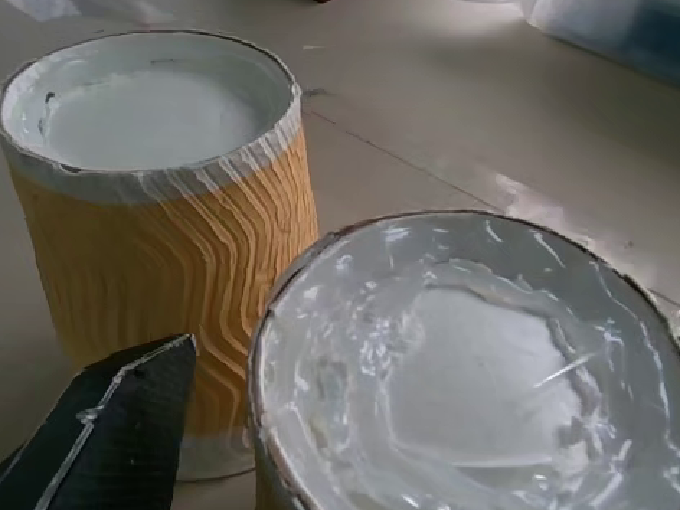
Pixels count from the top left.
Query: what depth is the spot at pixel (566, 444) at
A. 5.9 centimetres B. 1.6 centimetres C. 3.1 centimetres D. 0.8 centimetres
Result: A.
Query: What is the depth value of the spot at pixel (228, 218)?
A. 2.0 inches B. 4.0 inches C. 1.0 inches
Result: B.
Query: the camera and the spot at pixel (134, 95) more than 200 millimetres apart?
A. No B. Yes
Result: A.
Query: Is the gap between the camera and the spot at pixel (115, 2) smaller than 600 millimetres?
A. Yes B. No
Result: A.
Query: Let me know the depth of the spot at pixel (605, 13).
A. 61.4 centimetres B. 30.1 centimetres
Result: B.
